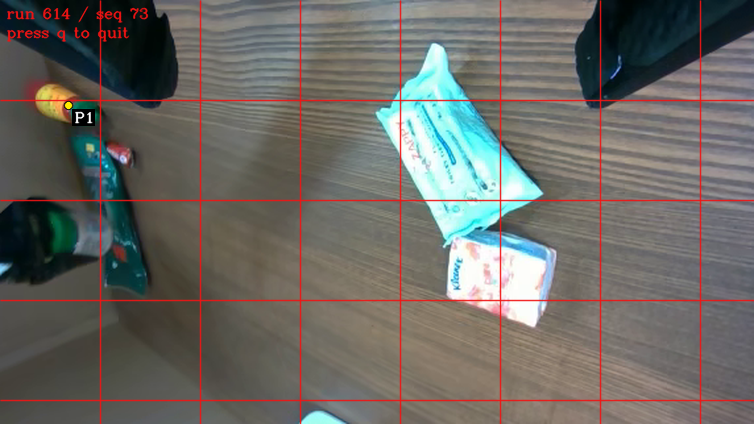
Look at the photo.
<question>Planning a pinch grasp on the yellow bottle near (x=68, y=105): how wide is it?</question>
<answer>5.0 cm</answer>
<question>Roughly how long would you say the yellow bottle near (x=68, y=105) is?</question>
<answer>11.4 cm</answer>
